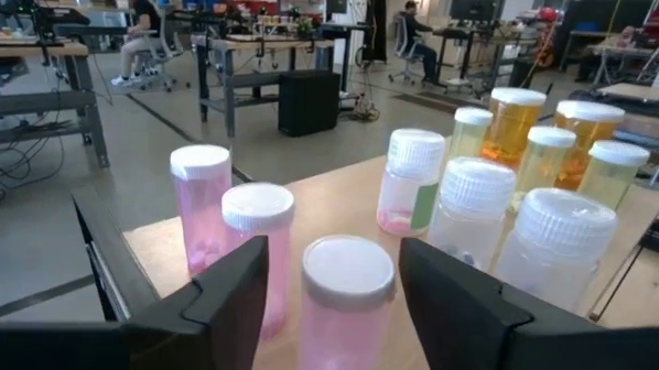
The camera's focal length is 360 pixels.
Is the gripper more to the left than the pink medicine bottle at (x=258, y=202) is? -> No.
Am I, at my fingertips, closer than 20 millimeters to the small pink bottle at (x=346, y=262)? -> Yes.
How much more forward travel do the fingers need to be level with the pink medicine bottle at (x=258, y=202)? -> 2.5 centimeters.
